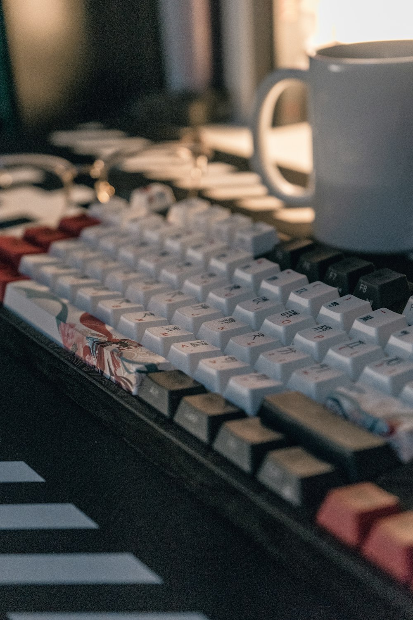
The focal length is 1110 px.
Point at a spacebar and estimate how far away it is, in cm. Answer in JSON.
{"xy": [83, 335], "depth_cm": 41.5}
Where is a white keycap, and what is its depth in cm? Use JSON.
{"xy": [317, 380], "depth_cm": 35.8}
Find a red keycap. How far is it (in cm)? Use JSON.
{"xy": [354, 511], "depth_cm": 30.9}
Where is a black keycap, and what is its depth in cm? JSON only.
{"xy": [327, 435], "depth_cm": 33.1}
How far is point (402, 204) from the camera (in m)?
0.48
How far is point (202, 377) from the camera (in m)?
0.38
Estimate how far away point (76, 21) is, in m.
0.74
